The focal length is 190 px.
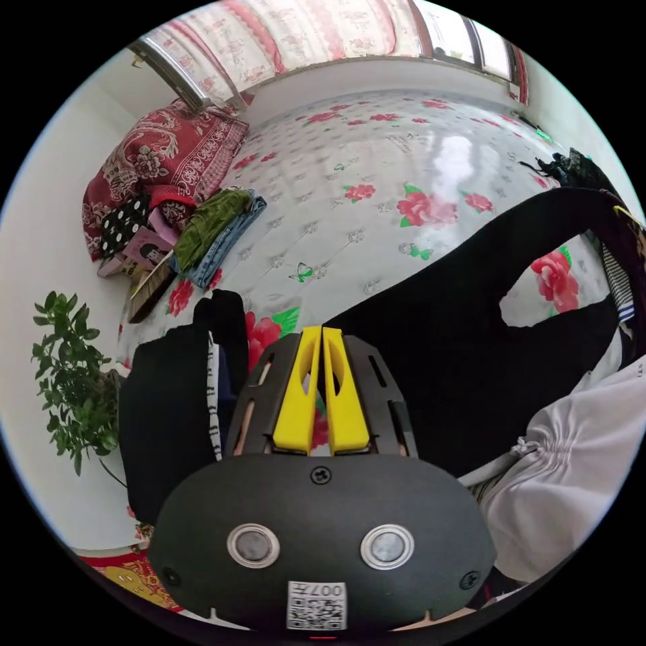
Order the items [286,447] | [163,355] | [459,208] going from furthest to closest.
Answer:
[459,208]
[163,355]
[286,447]

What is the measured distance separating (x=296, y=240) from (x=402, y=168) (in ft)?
1.161

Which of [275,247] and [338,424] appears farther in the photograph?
[275,247]

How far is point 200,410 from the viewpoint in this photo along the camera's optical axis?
0.544 ft

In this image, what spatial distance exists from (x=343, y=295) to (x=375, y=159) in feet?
1.492

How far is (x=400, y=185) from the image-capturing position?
359mm

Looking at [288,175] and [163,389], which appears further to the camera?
[288,175]

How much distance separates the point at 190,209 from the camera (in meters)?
0.493

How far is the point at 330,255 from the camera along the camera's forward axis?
0.351 metres

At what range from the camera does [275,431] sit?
6.3 cm

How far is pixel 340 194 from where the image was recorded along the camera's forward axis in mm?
396

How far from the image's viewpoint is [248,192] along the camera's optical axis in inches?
16.66

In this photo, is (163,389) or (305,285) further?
(305,285)

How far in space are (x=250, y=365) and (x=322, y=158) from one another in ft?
2.116

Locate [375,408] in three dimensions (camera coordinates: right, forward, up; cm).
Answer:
(1.9, 7.1, -3.3)

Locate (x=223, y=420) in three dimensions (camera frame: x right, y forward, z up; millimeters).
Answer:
(-144, 223, -130)

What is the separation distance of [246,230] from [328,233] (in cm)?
24.4

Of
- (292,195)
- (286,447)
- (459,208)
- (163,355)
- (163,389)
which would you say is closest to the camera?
(286,447)

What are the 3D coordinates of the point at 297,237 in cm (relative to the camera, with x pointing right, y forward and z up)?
(-6.5, 38.8, 19.8)

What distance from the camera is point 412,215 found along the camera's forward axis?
329mm

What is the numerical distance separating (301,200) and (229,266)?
247mm

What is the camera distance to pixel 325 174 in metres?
0.437

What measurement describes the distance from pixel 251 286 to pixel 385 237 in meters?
0.293
